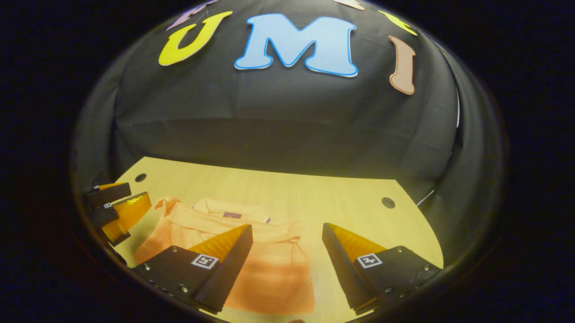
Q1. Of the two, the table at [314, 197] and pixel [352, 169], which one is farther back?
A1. Pixel [352, 169]

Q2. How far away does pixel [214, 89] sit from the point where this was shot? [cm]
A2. 32.8 centimeters

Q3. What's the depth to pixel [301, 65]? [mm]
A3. 304 millimeters

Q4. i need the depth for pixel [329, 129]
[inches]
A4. 15.9 inches

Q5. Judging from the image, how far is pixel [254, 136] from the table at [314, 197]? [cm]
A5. 26.2 centimeters

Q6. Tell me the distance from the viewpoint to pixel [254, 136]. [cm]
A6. 40.8 centimeters

